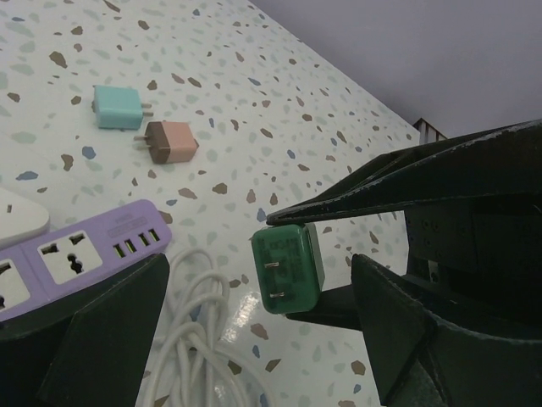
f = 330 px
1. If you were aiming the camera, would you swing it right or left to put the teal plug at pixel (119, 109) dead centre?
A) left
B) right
A)
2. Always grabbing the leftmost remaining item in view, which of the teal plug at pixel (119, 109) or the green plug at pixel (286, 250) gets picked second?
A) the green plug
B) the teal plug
A)
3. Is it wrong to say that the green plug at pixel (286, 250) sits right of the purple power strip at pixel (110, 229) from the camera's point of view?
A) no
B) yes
A)
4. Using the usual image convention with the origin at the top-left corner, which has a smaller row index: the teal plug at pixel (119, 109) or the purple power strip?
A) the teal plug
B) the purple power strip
A)
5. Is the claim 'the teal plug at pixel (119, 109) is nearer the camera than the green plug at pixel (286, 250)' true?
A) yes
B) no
B)
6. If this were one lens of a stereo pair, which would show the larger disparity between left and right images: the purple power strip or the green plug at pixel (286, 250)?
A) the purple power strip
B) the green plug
B)
